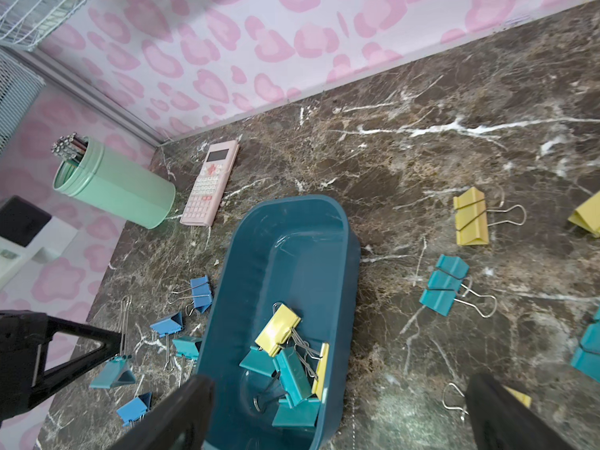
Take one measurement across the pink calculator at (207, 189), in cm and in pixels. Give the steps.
Real size ≈ 16.3 cm
Edge pixels: (194, 225), (226, 142)
Size in pixels = sqrt((226 - 194)^2 + (225 - 142)^2) = 89 px
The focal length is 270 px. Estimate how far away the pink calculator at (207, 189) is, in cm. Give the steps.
Depth = focal length * real size / size in pixels = 270 * 16.3 / 89 = 49.4 cm
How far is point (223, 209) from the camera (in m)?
0.478
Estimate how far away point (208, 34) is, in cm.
45.0
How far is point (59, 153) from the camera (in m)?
0.419
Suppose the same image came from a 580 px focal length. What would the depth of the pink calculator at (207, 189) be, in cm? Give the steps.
Depth = focal length * real size / size in pixels = 580 * 16.3 / 89 = 106.2 cm
